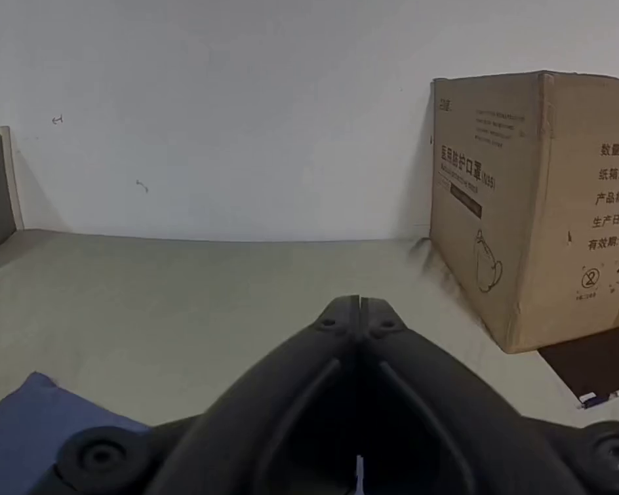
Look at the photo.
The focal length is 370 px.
### how much deeper in the frame is point (x=275, y=118) than point (x=486, y=160)
In mm, please. Roughly is fine.
380 millimetres

### Calculate the distance from point (x=147, y=389) to point (x=275, y=118). In mm, please. Roughly is fine.
797 millimetres

### Distance of point (x=35, y=221) from camera < 500 millimetres?
no

